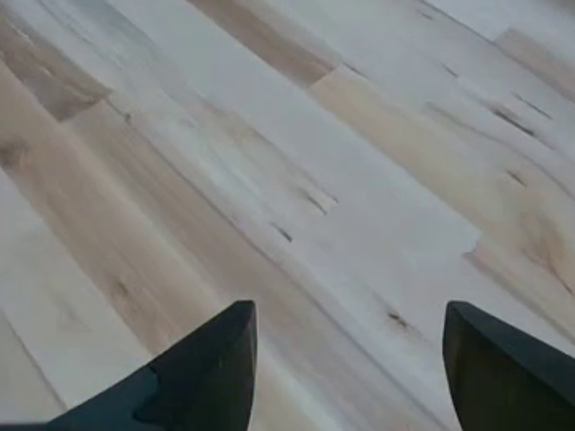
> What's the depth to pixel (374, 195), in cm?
30.4 cm
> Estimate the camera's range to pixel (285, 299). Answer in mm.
271 mm
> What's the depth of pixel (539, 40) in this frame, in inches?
14.7 in
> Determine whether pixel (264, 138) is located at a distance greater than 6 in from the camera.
Yes
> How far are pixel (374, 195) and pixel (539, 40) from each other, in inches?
7.4 in
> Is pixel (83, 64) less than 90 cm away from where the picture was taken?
Yes
